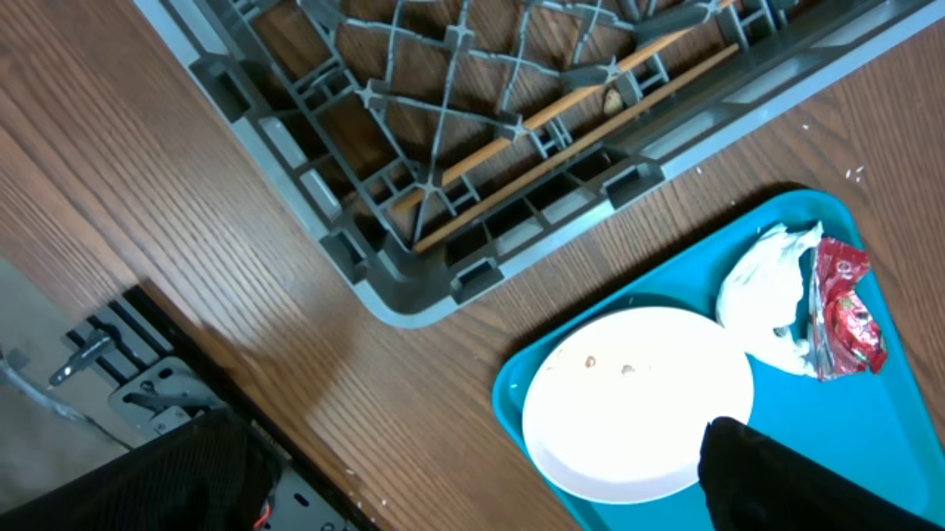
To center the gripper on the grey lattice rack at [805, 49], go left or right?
To center on the grey lattice rack at [805, 49], the arm must translate right.

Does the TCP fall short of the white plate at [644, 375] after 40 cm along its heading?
No.

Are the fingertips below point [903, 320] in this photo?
Yes.

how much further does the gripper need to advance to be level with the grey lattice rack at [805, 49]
Along the tool axis, the grey lattice rack at [805, 49] sits beyond the tool tip by 0.216 m.

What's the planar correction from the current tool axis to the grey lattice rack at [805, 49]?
To center the grey lattice rack at [805, 49] on the tool axis, the gripper moves 0.182 m to the right and 0.065 m up.

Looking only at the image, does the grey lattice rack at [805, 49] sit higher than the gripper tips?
Yes.

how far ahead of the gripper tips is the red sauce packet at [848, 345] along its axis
Counting only the direction the gripper points, the red sauce packet at [848, 345] is ahead of the jaw tips by 0.242 m.

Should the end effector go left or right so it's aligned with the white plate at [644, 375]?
In this image, the white plate at [644, 375] sits on the gripper's right.

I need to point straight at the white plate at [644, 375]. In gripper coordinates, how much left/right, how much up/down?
To center the white plate at [644, 375] on the tool axis, the gripper moves 0.138 m to the right and 0.177 m down.

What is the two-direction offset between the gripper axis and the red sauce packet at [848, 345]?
The sideways and vertical offset from the gripper's axis to the red sauce packet at [848, 345] is 0.299 m to the right and 0.151 m down.

